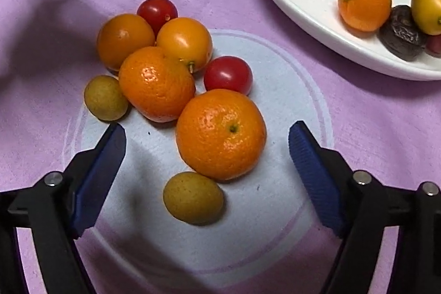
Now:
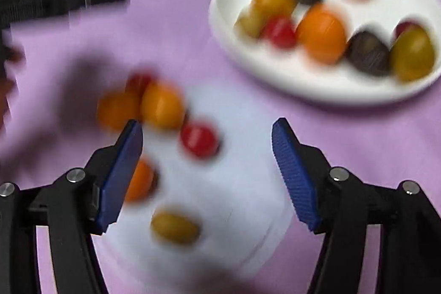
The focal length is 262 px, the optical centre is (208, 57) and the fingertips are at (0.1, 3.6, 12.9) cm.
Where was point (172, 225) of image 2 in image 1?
[190, 193]
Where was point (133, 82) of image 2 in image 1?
[150, 13]
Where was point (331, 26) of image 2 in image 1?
out of view
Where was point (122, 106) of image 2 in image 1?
[133, 37]
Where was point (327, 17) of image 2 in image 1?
out of view
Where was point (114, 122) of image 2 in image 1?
[118, 55]
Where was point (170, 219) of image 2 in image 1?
[188, 186]
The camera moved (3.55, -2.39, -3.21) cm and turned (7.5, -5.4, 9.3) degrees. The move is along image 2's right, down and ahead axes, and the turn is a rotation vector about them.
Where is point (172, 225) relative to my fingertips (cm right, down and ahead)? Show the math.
Match in image 1: (190, 193)
Lens distortion: too large to triangulate
Estimated depth ~ 12.6 cm
Right of the camera ~ -2.1 cm
Down from the camera ~ 9.6 cm
Offset = (right, down, depth) - fingertips = (-2.1, 9.6, 12.6) - (0.1, 3.6, 12.9) = (-2.2, 6.0, -0.3) cm
Would closing now pinch that exact spot? no
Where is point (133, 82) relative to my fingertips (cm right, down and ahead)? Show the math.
Match in image 1: (150, 13)
Lens distortion: small
With the camera's turn undone = (150, 13) rotated by (-7.5, 5.4, -9.3) degrees = (172, 56)
Parallax in x = 172 - 133 = 39 px
Pixels from centre = 172 - 208 = -36 px
Depth = (focal length * move right - pixels from centre * move ahead) / parallax = (262 * 3.55 - (-36) * (-3.21)) / 39 = (930.1 - 115.56) / 39 = 814.54 / 39 = 20.9 cm
Right of the camera ~ -6.2 cm
Down from the camera ~ 2.1 cm
Offset = (right, down, depth) - fingertips = (-6.2, 2.1, 20.9) - (0.1, 3.6, 12.9) = (-6.3, -1.5, 8.0) cm
Would closing now pinch that exact spot? no
